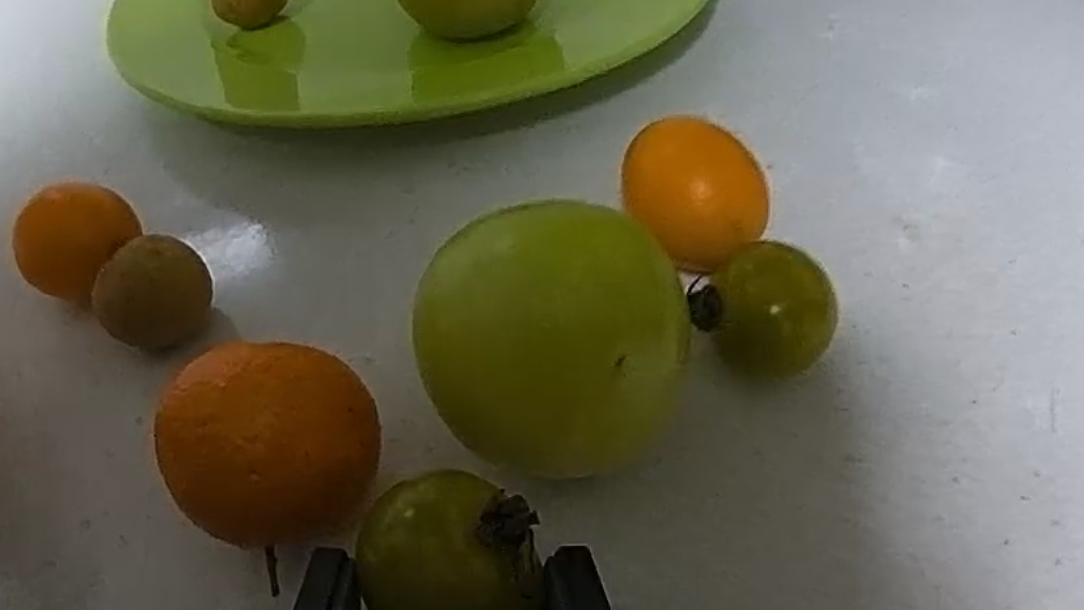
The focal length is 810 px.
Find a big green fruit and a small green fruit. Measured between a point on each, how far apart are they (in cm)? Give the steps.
Big green fruit: at (549, 335), depth ≈ 12.5 cm
Small green fruit: at (450, 562), depth ≈ 11.1 cm
Offset across the image ≈ 3.6 cm
Depth offset = 12.5 - 11.1 = 1.4 cm
Total distance = sqrt(offset across the image^2 + depth offset^2) = sqrt(3.6^2 + 1.4^2) = 3.9 cm
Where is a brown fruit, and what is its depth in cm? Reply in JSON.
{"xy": [154, 290], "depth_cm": 17.1}
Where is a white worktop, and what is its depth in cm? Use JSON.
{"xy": [1029, 497], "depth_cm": 13.8}
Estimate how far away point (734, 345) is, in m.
0.155
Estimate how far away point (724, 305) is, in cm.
15.5
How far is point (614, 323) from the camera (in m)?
0.125
